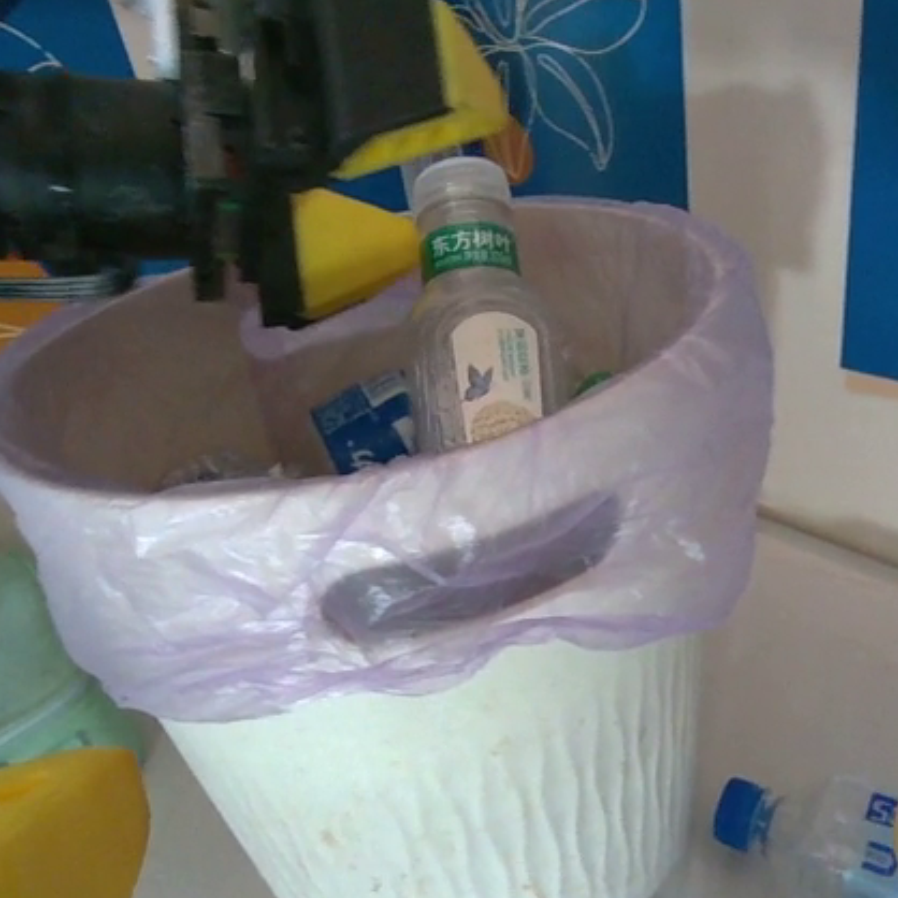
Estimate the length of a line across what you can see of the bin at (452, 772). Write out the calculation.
Actual size: about 19.4 cm
Edge pixels: (114, 695), (749, 559)
Size in pixels = sqrt((749 - 114)^2 + (695 - 559)^2) = 649 px
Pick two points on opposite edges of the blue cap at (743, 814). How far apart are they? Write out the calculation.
Actual size: about 3.0 cm
Edge pixels: (733, 845), (753, 784)
Size in pixels = sqrt((753 - 733)^2 + (845 - 784)^2) = 64 px
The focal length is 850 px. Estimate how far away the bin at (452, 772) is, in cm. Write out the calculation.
Depth = focal length * actual size / size in pixels = 850 * 19.4 / 649 = 25.4 cm
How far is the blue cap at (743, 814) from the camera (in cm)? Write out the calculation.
Depth = focal length * actual size / size in pixels = 850 * 3.0 / 64 = 39.8 cm
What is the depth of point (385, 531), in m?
0.199
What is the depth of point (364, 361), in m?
0.443
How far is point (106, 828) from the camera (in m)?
0.087
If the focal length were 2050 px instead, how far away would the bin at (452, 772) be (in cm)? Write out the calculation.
Depth = focal length * actual size / size in pixels = 2050 * 19.4 / 649 = 61.3 cm
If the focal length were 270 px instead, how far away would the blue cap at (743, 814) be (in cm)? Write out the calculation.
Depth = focal length * actual size / size in pixels = 270 * 3.0 / 64 = 12.7 cm
